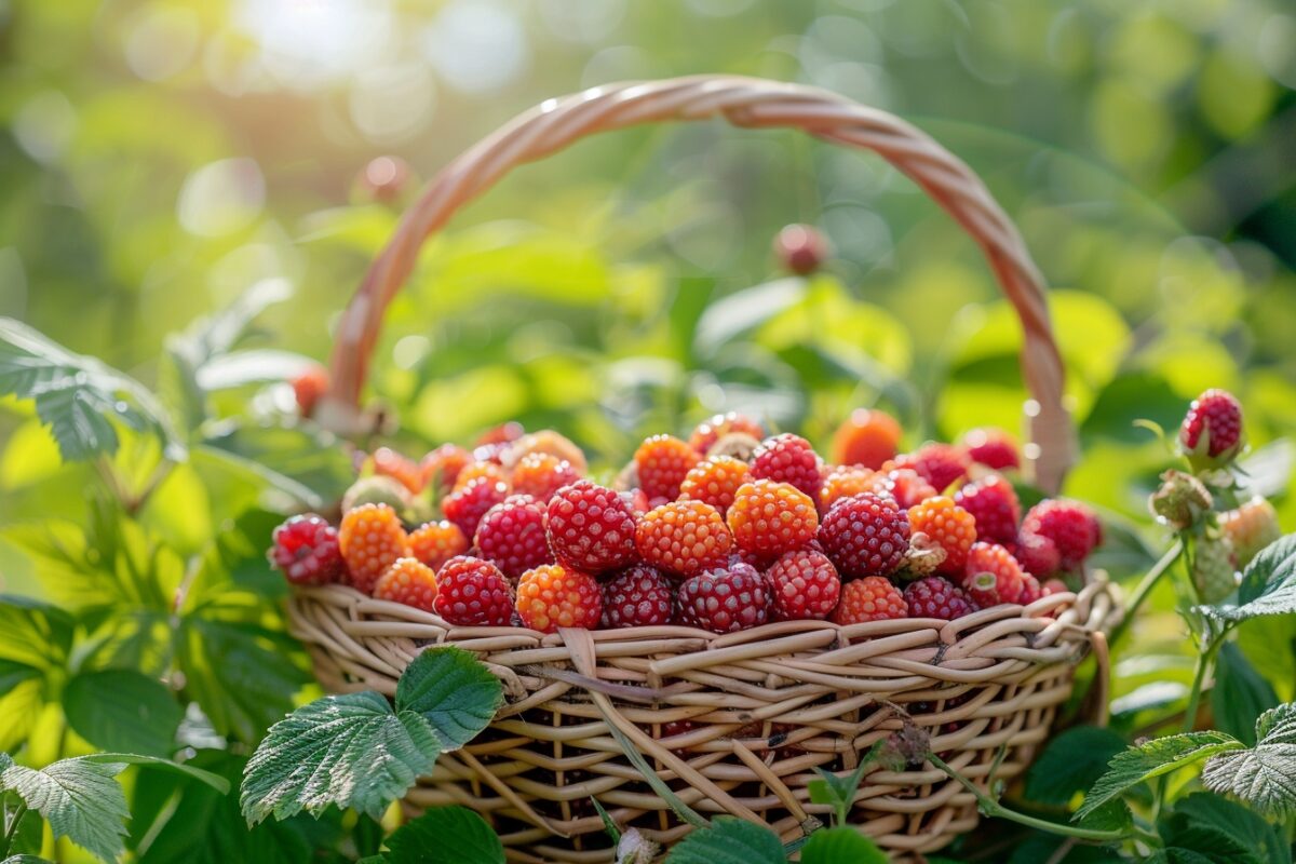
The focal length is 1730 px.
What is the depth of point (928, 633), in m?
0.371
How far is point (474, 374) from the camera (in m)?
0.608
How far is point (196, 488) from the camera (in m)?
0.564
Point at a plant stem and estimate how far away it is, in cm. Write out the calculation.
Position in the image: (1028, 820)
Edge pixels: (927, 758), (1129, 838)
Span in pixels = √((1129 − 927)² + (838 − 758)²) = 217 px
Real span ≈ 4.6 cm
Depth = focal length × real span ÷ span in pixels = 1730 × 4.6 ÷ 217 = 36.7 cm
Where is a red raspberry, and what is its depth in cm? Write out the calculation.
Position in the image: (683, 538)
Edge pixels: (635, 534), (732, 540)
Span in pixels = √((732 − 635)² + (540 − 534)²) = 97 px
Real span ≈ 2.2 cm
Depth = focal length × real span ÷ span in pixels = 1730 × 2.2 ÷ 97 = 39.2 cm
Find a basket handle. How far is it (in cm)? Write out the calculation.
Position in the image: (738, 111)
Edge pixels: (421, 194), (1028, 252)
Span in pixels = √((1028 − 421)² + (252 − 194)²) = 610 px
Real span ≈ 16.3 cm
Depth = focal length × real span ÷ span in pixels = 1730 × 16.3 ÷ 610 = 46.2 cm
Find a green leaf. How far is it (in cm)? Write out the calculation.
Position in the image: (337, 759)
Edge pixels: (244, 783), (435, 733)
Span in pixels = √((435 − 244)² + (783 − 733)²) = 197 px
Real span ≈ 4.0 cm
Depth = focal length × real span ÷ span in pixels = 1730 × 4.0 ÷ 197 = 35.1 cm
